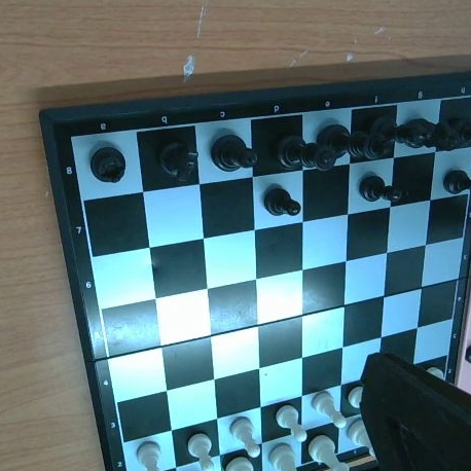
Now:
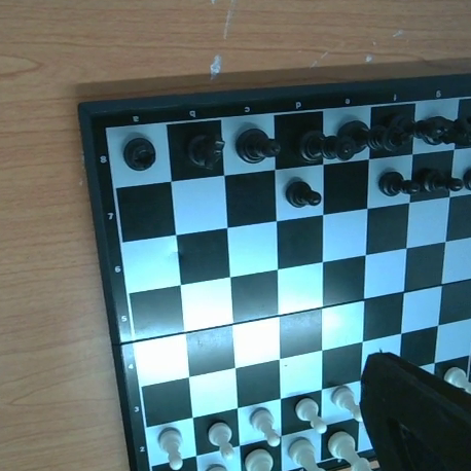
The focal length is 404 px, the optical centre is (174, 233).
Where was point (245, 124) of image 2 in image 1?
[220, 130]
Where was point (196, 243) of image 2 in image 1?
[171, 255]
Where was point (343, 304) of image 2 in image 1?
[324, 311]
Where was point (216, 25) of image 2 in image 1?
[188, 22]
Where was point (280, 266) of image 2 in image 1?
[258, 276]
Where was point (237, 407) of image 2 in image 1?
[216, 418]
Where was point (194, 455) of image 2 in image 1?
[174, 466]
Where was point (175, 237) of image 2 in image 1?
[148, 249]
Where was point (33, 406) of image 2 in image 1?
[4, 425]
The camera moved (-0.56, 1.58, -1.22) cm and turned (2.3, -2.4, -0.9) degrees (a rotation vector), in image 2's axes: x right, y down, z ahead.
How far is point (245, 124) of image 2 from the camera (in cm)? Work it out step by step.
Match in image 1: (220, 130)
Lens distortion: small
With the camera's turn undone = (220, 130) rotated by (-2.3, 2.4, 0.9) degrees = (238, 147)
Disparity in y = 147 − 124 = 23 px
Pixels from centre = 147 − 233 = -86 px
Depth = (focal length × move down − pixels from centre × move ahead) / disparity = (404 × 1.58 − (-86) × (-1.22)) / 23 = (638.32 − 104.92) / 23 = 533.4 / 23 = 23.2 cm
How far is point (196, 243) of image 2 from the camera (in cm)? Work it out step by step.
Match in image 1: (171, 255)
Lens distortion: small
With the camera's turn undone = (171, 255) rotated by (-2.3, 2.4, 0.9) degrees = (187, 271)
Disparity in y = 271 − 243 = 28 px
Pixels from centre = 271 − 233 = 38 px
Depth = (focal length × move down − pixels from centre × move ahead) / disparity = (404 × 1.58 − 38 × (-1.22)) / 28 = (638.32 − (-46.36)) / 28 = 684.68 / 28 = 24.5 cm
